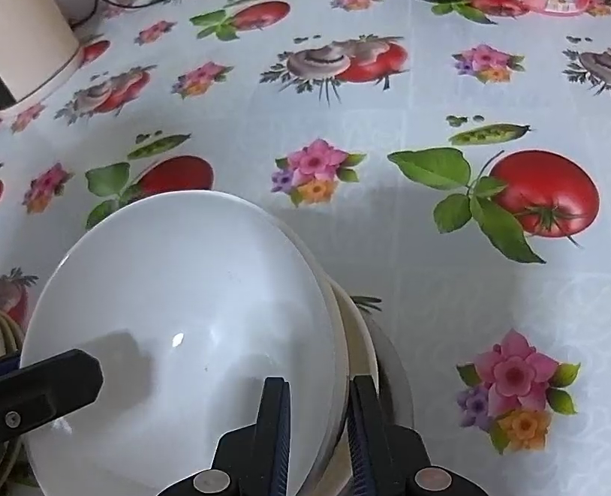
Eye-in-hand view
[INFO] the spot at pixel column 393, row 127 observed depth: 0.297 m.
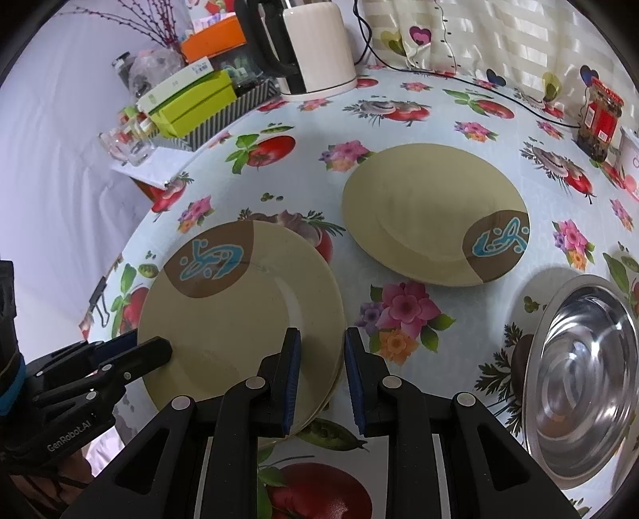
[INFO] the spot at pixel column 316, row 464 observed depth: 0.112 m.
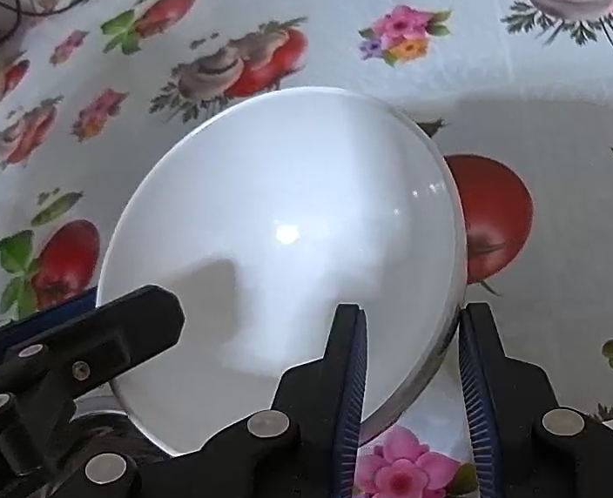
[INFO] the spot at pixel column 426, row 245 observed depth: 0.135 m.
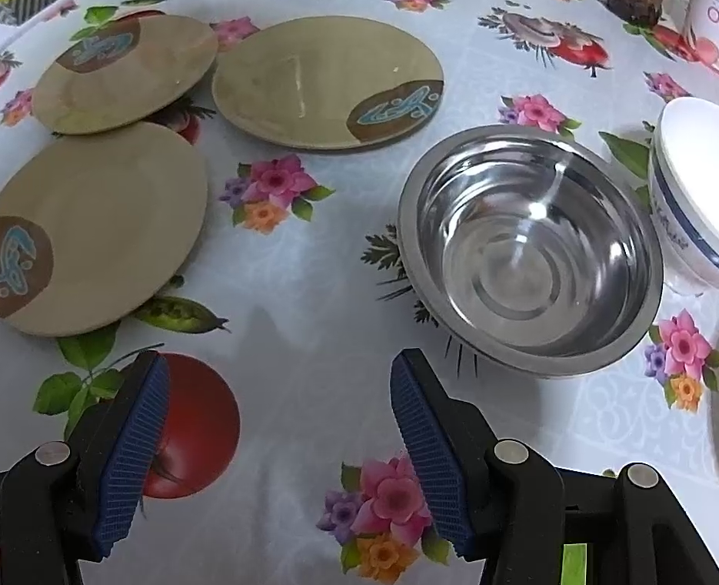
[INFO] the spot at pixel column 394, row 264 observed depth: 0.231 m.
